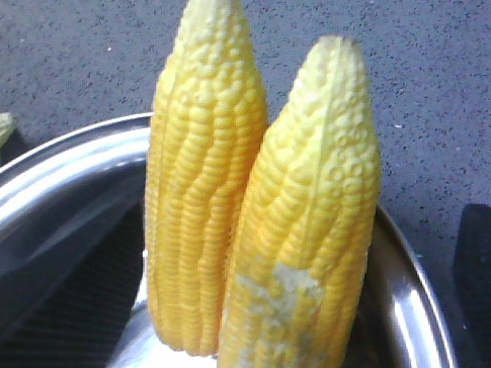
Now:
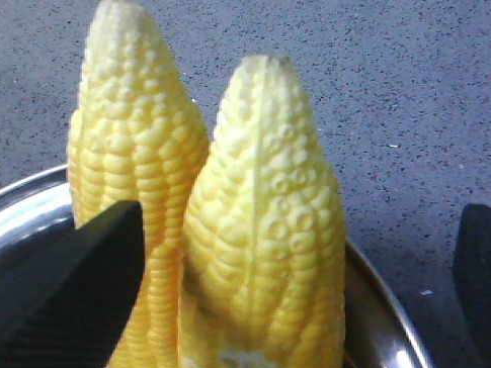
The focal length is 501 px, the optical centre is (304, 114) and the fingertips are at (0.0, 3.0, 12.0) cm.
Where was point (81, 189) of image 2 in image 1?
[165, 134]
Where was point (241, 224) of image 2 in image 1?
[308, 167]
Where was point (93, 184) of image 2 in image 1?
[178, 130]
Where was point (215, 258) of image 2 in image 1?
[283, 192]
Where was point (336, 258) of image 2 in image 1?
[372, 203]
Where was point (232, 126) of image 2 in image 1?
[308, 91]
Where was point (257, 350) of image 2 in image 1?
[305, 269]
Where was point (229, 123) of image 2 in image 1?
[306, 88]
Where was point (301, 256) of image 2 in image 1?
[349, 196]
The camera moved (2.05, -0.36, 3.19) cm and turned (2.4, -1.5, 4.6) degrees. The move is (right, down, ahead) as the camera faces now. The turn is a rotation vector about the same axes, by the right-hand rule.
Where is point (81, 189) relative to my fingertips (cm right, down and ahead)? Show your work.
Same point in image 1: (165, 134)
Lens distortion: small
With the camera's turn undone = (165, 134) rotated by (-2.4, 1.5, -4.6) degrees = (181, 165)
Shift in x = 181 - 81 = 100 px
Pixels from centre = 181 - 304 = -123 px
Depth = (focal length * move right - pixels from centre * move ahead) / shift = (501 * 2.05 - (-123) * 3.19) / 100 = (1027.05 - (-392.37)) / 100 = 1419.42 / 100 = 14.2 cm
Right of the camera = (x - centre x) * depth / focal length = (81 - 304) * 14.2 / 501 = -6.3 cm
Down from the camera = (y - centre y) * depth / focal length = (189 - 114) * 14.2 / 501 = 2.1 cm
Offset = (right, down, depth) - fingertips = (-6.3, 2.1, 14.2) - (0.0, 3.0, 12.0) = (-6.3, -0.9, 2.2) cm
Would closing now pinch that exact spot? no
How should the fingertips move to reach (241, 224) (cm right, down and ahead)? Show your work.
Same point in image 1: (308, 167)
Lens distortion: small
With the camera's turn undone = (308, 167) rotated by (-2.4, 1.5, -4.6) degrees = (326, 187)
Shift in x = 326 - 241 = 85 px
Pixels from centre = 326 - 304 = 22 px
Depth = (focal length * move right - pixels from centre * move ahead) / shift = (501 * 2.05 - 22 * 3.19) / 85 = (1027.05 - 70.18) / 85 = 956.87 / 85 = 11.3 cm
Right of the camera = (x - centre x) * depth / focal length = (241 - 304) * 11.3 / 501 = -1.4 cm
Down from the camera = (y - centre y) * depth / focal length = (224 - 114) * 11.3 / 501 = 2.5 cm
Offset = (right, down, depth) - fingertips = (-1.4, 2.5, 11.3) - (0.0, 3.0, 12.0) = (-1.4, -0.5, -0.7) cm
Would closing now pinch that exact spot? yes
